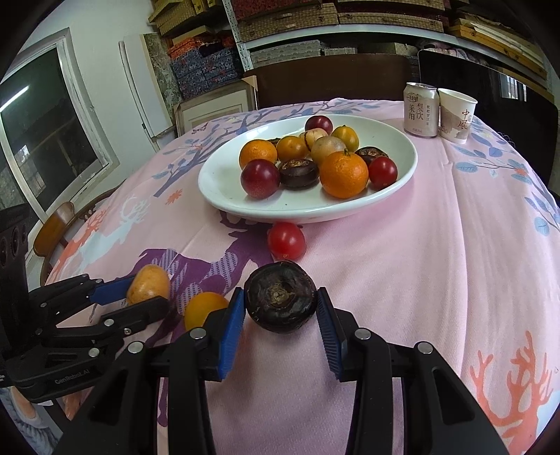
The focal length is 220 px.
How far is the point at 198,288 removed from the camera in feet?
0.55

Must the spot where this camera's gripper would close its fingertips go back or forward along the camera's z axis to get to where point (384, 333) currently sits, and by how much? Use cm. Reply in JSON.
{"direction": "back", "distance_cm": 1.8}

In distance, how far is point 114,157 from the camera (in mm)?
966

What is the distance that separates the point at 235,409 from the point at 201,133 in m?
0.62

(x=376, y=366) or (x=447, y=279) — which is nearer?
(x=376, y=366)

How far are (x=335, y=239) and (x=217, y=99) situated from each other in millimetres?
1295

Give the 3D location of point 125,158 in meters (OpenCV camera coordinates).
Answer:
(-0.979, -0.504, 1.021)

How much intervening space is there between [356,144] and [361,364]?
236 millimetres

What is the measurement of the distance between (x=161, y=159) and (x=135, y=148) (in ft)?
3.22

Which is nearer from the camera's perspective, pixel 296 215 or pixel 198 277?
pixel 296 215

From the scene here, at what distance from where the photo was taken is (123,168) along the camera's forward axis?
40.44 inches

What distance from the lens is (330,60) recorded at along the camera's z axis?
0.77 m

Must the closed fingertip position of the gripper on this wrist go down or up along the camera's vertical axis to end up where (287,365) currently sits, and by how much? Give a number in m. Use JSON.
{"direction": "down", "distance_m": 0.039}

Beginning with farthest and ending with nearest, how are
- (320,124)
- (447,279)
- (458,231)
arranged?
(320,124) → (458,231) → (447,279)

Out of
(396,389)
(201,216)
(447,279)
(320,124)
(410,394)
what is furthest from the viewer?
(320,124)

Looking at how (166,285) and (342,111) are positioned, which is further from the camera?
(342,111)

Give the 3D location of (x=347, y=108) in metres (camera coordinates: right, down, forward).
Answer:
(0.147, -0.291, 0.404)

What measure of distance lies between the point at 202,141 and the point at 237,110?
2.611ft

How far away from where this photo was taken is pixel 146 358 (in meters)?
0.06

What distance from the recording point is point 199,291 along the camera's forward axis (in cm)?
16.6

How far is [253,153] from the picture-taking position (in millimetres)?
217

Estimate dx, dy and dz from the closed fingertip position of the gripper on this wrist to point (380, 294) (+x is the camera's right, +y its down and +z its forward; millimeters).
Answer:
(65, 1, 1)

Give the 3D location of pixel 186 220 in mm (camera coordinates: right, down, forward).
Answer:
(-113, -22, 239)

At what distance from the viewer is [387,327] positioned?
0.373 feet

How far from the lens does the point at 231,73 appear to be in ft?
3.38

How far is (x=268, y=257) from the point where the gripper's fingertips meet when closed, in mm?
52

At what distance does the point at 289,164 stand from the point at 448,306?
19.2 centimetres
